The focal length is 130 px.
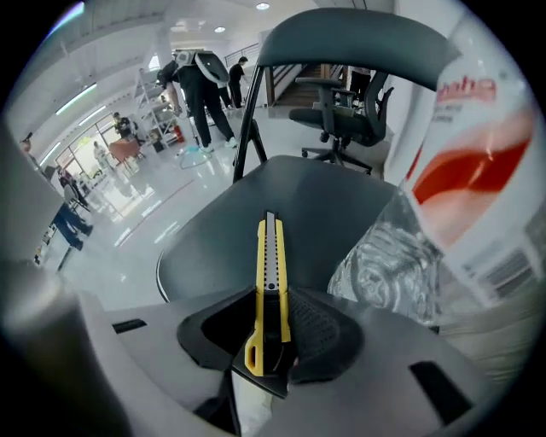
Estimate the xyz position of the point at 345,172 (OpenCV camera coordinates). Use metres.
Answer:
(0.150, -0.105, 0.240)

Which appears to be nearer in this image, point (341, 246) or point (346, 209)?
point (341, 246)

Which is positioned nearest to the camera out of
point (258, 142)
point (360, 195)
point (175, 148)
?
point (360, 195)

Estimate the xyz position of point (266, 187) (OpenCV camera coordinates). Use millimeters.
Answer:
(-12, -63, 223)

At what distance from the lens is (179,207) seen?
87.7 centimetres

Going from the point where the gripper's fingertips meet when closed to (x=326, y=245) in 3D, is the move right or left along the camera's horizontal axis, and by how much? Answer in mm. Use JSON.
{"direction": "right", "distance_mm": 67}

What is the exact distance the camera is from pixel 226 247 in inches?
5.92

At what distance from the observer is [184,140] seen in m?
2.161

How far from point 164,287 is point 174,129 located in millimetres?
3504

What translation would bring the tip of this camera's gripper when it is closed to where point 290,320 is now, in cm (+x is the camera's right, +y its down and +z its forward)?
(2.1, 2.6, -1.7)

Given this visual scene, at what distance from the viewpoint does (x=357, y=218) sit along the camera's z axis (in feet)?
0.528

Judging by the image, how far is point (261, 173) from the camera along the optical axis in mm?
258

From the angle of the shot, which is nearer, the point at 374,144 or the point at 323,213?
the point at 323,213

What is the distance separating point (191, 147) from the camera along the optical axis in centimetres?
167.4

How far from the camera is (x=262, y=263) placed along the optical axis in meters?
0.116

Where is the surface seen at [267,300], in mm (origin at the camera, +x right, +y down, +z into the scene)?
(-5, 65, 99)

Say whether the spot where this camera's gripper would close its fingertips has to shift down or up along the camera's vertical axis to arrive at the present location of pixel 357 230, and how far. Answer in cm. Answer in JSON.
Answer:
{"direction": "up", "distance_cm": 4.4}

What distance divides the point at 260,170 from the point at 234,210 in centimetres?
12.7

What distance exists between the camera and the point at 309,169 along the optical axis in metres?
0.256

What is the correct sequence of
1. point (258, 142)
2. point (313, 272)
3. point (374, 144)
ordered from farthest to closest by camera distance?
point (374, 144) → point (258, 142) → point (313, 272)

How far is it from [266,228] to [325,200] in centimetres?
11.0

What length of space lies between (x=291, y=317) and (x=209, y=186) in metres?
1.139

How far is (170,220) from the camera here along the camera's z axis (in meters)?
0.806

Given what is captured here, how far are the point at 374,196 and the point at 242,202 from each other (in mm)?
226

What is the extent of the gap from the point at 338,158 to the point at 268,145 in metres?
0.894

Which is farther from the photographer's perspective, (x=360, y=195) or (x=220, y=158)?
(x=220, y=158)

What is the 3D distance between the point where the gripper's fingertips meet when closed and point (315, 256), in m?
0.061
